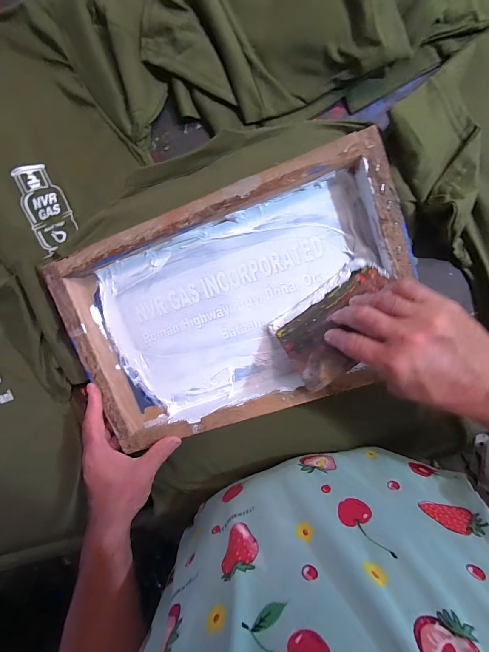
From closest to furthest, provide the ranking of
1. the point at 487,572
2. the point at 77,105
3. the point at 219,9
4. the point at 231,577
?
the point at 487,572, the point at 231,577, the point at 219,9, the point at 77,105

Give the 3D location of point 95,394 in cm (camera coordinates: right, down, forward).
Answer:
(-19.5, 9.0, 40.3)

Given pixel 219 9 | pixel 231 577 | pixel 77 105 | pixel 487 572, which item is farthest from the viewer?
pixel 77 105

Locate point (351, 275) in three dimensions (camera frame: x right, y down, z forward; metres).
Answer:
(0.133, -0.063, 0.381)

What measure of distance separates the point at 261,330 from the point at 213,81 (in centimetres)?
31.2

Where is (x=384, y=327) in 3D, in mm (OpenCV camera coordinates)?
(126, 2, 276)

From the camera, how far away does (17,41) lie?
40.1cm

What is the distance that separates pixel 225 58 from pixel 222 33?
2.3 centimetres

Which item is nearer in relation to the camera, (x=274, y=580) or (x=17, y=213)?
(x=274, y=580)

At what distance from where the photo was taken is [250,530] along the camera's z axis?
1.051ft

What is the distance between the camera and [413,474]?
36.2cm

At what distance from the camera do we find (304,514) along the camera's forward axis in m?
0.32

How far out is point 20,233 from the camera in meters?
0.43

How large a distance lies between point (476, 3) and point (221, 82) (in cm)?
29.0

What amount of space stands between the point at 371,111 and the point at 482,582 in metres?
0.48

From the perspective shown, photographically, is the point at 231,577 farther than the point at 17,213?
No

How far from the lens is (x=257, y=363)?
42.3 cm

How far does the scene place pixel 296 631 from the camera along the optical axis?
0.729ft

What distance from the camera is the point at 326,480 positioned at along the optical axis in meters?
0.35

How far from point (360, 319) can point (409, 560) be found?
20.3 cm

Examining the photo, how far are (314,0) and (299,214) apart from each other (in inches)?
8.97

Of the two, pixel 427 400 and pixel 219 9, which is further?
pixel 219 9

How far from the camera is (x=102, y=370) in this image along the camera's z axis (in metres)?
0.41
